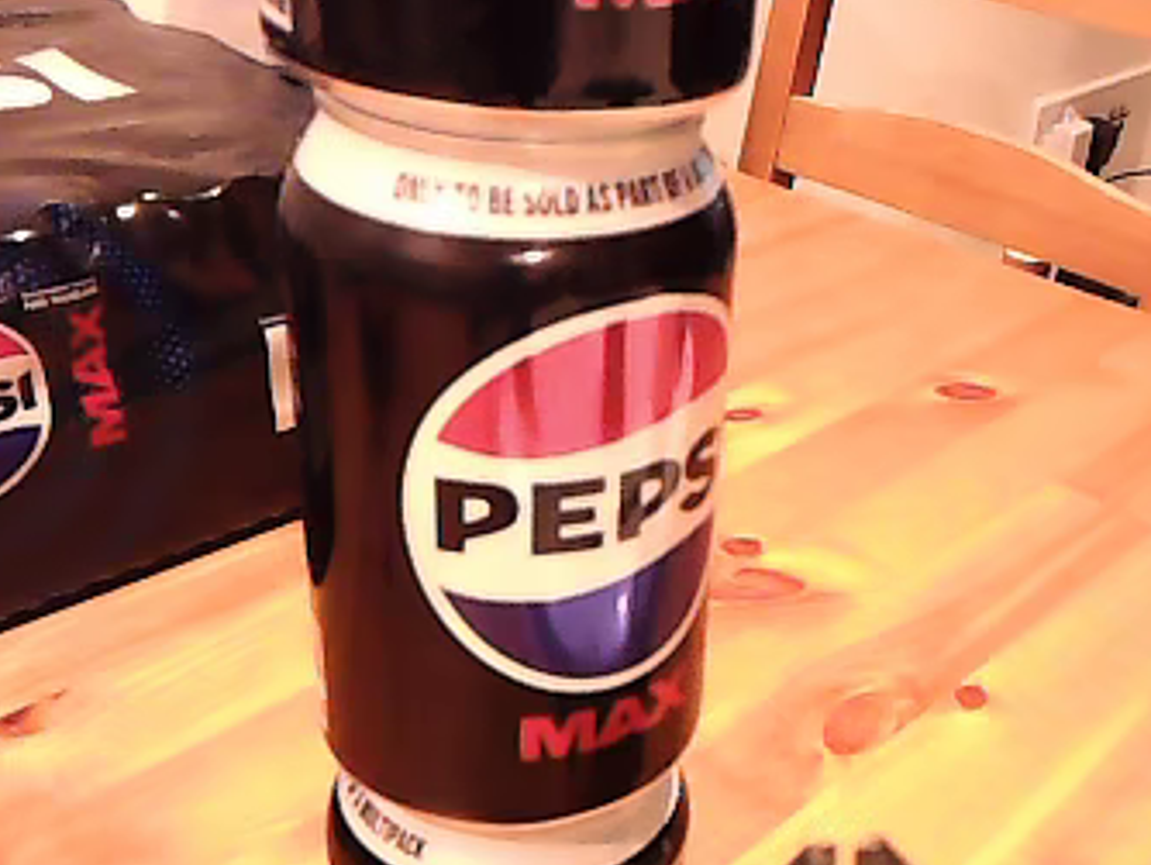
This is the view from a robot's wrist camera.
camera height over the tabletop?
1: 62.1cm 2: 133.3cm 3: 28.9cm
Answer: 3
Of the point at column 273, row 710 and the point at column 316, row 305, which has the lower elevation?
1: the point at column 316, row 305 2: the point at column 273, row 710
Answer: 2
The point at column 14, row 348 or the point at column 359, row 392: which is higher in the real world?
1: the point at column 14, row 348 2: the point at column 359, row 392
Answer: 2
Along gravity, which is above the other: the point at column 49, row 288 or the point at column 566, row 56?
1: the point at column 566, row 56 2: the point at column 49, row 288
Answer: 1
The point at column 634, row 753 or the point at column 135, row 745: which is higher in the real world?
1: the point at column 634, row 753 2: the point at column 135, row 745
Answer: 1
